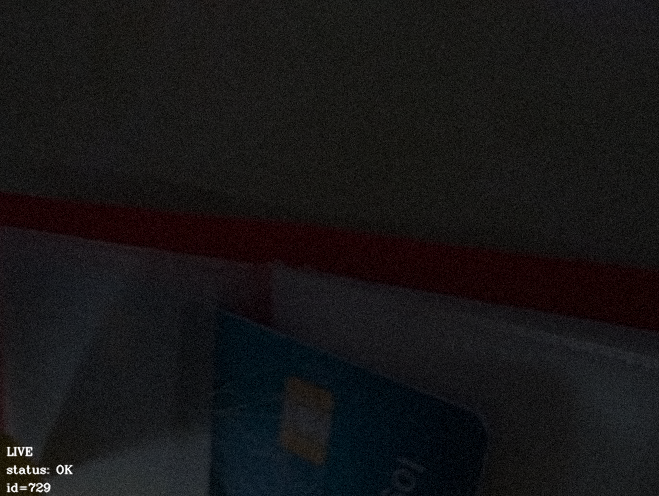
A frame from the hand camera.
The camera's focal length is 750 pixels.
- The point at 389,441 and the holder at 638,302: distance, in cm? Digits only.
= 3.7
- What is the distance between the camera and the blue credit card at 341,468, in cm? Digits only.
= 10.5
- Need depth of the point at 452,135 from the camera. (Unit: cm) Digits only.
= 9.9
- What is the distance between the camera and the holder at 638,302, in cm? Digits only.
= 8.4
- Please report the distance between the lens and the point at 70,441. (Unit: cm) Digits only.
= 14.6
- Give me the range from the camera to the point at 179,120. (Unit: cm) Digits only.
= 12.7
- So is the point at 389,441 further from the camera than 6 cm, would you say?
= yes
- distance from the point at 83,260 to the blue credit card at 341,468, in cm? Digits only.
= 6.5
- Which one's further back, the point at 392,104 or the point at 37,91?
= point at 37,91
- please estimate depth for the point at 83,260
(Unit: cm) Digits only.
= 13.9
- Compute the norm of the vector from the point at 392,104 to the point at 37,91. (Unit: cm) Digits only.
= 8.0
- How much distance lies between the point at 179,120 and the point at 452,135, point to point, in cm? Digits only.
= 5.0
